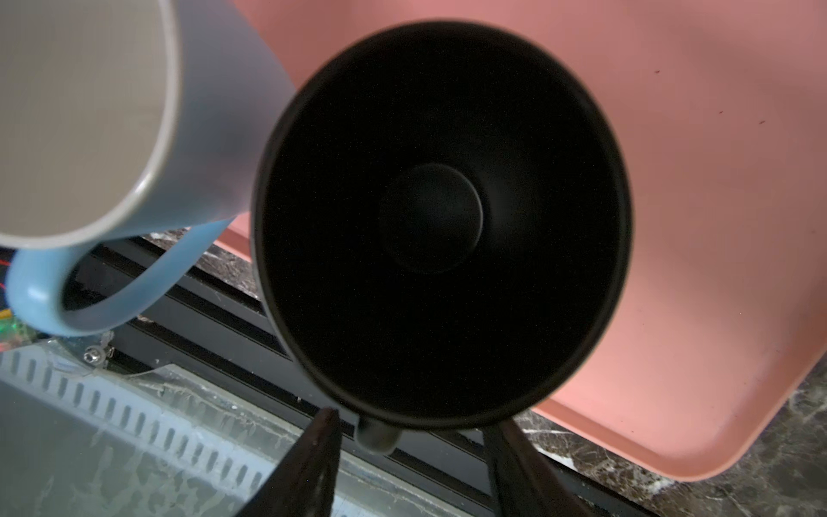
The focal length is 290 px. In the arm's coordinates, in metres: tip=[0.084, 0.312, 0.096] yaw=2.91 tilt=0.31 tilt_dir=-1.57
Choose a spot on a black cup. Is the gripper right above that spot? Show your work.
Black cup: pixel (443, 209)
Spot straight below the gripper: (420, 320)
Error right in the picture ≈ 0.013 m
Error up in the picture ≈ 0.063 m
Picture right, in the arm's axes = (cos(yaw), sin(yaw)) = (cos(2.91), sin(2.91)) = (-0.973, 0.230)
Picture up, in the arm's axes = (-sin(yaw), cos(yaw)) = (-0.230, -0.973)
Move = error right * picture right + error up * picture up = 0.013 * (-0.973, 0.230) + 0.063 * (-0.230, -0.973) = (-0.027, -0.058) m
Goal = tip + move = (0.084, 0.312) + (-0.027, -0.058) = (0.057, 0.254) m
Length of the move = sqrt((-0.027)^2 + (-0.058)^2) = 0.064 m
Lined up (within 0.02 m)? 0.064 >= 0.02, so no
